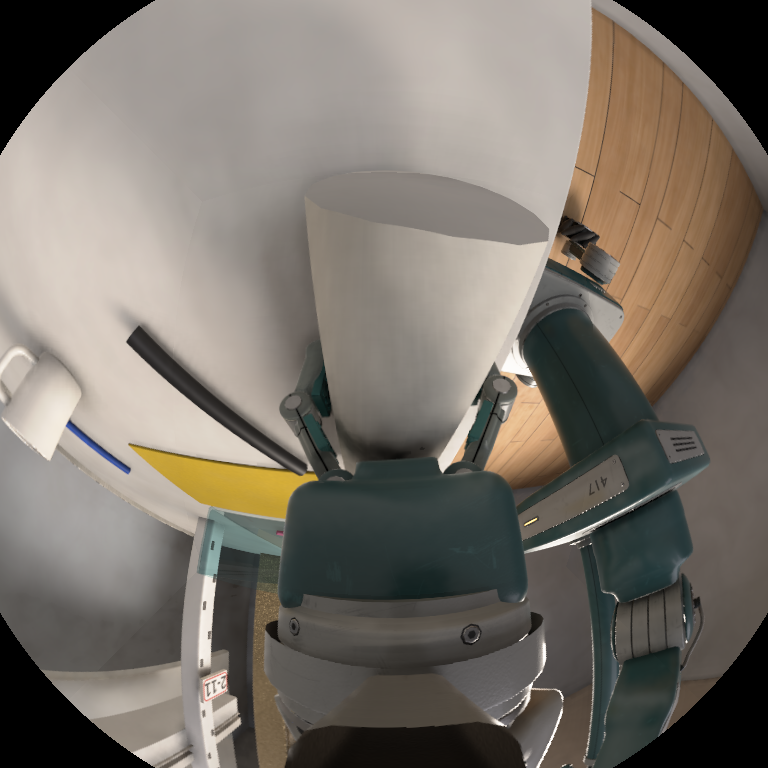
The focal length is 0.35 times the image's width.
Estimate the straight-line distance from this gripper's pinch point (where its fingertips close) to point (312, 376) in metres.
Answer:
0.038

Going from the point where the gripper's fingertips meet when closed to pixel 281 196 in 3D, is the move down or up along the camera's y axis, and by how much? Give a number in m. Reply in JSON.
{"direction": "up", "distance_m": 0.057}

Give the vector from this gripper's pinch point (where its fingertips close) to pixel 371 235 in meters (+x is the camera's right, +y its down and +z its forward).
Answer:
(-0.007, -0.005, -0.089)

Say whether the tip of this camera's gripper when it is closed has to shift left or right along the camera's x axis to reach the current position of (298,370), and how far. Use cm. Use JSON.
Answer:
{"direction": "left", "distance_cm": 5.4}

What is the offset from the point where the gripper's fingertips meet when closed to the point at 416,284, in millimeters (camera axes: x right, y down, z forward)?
(-1, 1, -85)

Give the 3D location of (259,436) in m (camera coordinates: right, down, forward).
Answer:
(-0.095, 0.040, 0.188)

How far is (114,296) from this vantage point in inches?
3.81

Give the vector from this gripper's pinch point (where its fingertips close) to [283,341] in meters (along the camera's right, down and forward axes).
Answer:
(-0.057, -0.008, 0.013)

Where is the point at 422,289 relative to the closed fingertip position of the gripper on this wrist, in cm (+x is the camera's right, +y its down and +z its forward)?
(0.0, 0.1, -8.5)

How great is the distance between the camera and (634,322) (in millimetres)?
944

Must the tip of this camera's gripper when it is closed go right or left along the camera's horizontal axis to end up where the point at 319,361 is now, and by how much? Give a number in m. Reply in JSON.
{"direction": "left", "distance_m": 0.032}

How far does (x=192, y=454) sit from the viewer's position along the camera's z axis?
239 mm

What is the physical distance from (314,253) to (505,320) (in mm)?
37

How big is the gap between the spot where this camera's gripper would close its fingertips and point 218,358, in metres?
0.105

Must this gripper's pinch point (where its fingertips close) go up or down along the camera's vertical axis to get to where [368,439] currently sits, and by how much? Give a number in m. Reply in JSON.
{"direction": "down", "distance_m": 0.030}

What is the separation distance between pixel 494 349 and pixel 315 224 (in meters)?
0.041

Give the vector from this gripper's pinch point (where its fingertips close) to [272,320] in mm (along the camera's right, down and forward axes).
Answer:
(-60, -17, 3)

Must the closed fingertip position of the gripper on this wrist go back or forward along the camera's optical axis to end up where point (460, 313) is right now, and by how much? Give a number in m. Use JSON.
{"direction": "back", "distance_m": 0.082}

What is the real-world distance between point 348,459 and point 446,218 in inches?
3.73

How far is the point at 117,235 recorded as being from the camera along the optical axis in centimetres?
7.2
